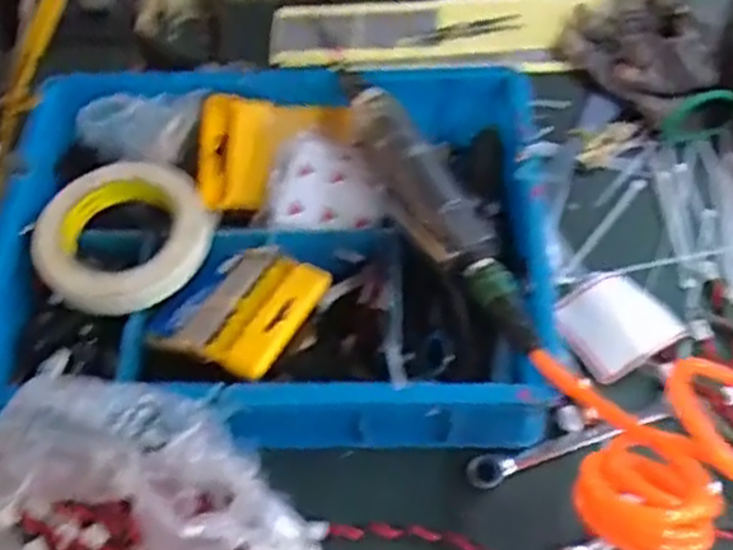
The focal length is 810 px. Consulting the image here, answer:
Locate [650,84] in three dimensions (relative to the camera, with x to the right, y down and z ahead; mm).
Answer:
(243, -162, 687)

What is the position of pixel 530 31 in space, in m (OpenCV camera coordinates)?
(0.154, -0.229, 0.757)

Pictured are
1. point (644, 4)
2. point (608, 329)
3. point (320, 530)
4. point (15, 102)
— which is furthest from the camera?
point (644, 4)

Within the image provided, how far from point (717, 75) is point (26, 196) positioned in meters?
0.558

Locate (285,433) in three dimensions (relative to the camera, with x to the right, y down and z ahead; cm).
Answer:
(-5.1, 9.9, 50.7)

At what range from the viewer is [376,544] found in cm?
50.9

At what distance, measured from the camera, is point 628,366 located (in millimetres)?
555

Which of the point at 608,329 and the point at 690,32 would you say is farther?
the point at 690,32

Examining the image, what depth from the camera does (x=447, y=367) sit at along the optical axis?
535 mm

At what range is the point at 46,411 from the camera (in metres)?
0.421

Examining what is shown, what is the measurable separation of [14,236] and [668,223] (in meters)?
0.484

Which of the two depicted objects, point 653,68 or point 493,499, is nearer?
point 493,499

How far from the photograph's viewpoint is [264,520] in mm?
469

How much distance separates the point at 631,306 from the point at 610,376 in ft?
0.188

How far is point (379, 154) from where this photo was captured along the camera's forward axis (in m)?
0.567

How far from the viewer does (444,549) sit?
501mm

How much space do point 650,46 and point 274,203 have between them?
355 millimetres

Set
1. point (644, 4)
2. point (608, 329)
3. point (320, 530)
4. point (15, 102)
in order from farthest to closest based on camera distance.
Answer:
1. point (644, 4)
2. point (15, 102)
3. point (608, 329)
4. point (320, 530)

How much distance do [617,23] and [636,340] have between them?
0.338 meters

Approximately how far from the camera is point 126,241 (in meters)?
0.573

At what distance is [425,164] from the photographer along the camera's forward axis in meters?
0.557

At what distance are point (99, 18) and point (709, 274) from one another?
1.234 metres

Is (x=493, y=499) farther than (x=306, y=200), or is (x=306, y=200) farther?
(x=306, y=200)
